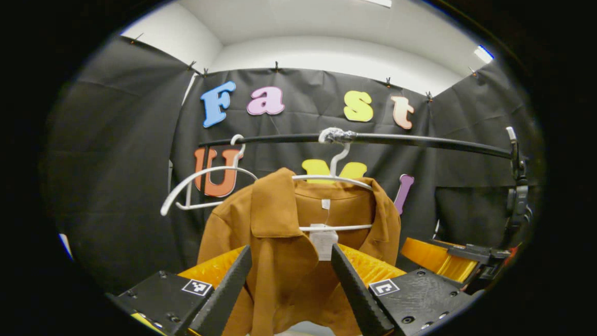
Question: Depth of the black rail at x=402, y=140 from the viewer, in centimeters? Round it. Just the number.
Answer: 20

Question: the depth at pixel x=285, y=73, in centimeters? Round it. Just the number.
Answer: 89

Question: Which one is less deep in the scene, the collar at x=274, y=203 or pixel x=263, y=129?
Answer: collar at x=274, y=203

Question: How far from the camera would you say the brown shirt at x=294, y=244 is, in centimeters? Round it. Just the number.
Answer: 20

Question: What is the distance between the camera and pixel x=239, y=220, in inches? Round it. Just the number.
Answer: 8

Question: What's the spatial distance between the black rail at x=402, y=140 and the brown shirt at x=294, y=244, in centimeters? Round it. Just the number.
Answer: 23

